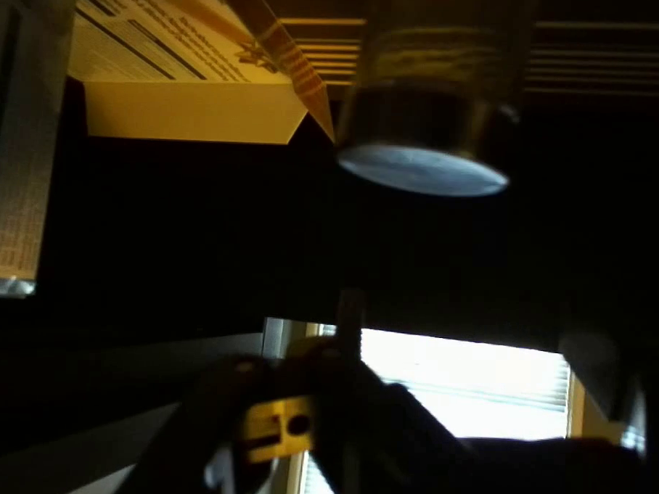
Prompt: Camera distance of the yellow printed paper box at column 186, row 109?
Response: About 311 mm

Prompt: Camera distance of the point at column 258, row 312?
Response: About 308 mm

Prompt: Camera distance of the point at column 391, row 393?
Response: About 95 mm

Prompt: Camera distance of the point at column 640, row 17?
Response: About 191 mm

